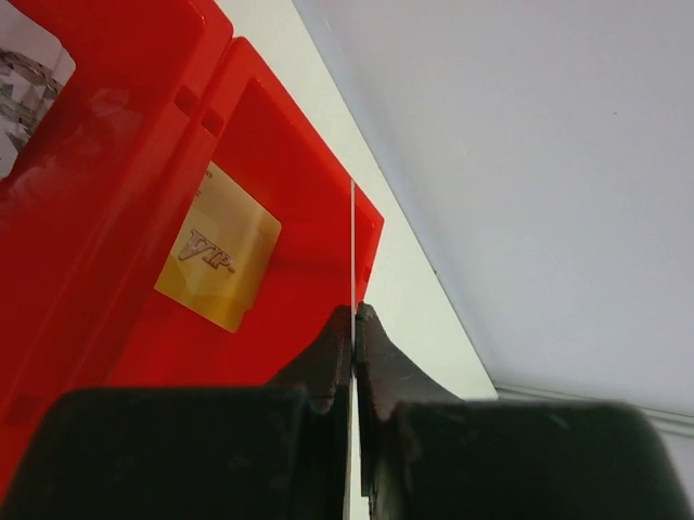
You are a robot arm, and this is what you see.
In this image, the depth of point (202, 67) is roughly 12.6 cm.
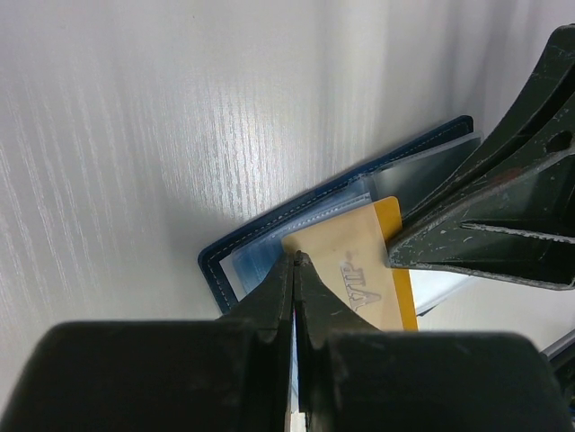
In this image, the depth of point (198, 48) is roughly 11.8 cm.
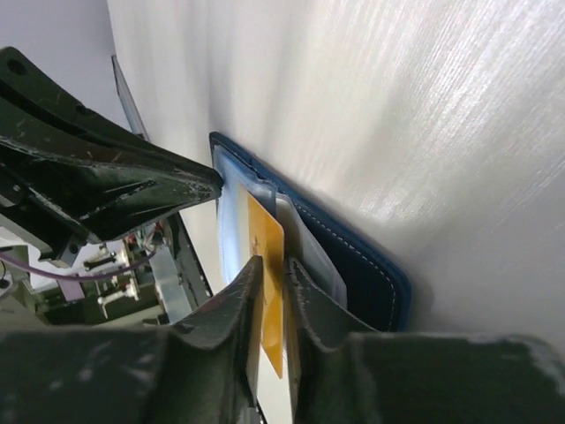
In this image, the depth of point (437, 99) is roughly 7.3 cm.
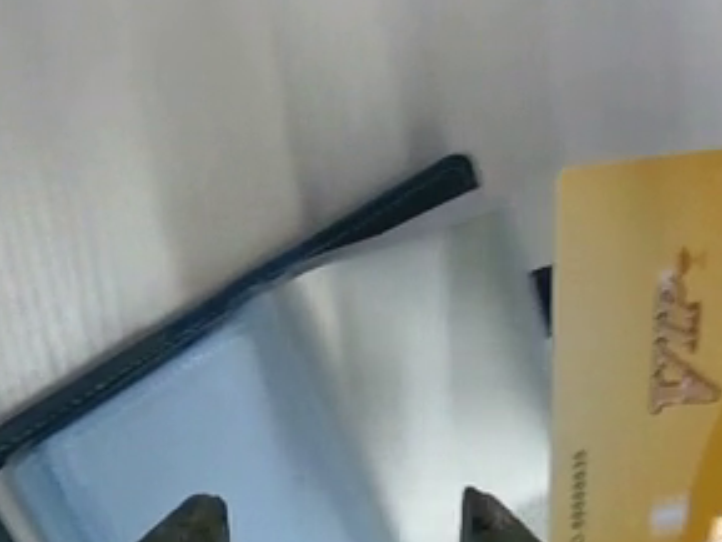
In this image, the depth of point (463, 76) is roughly 27.8 cm.
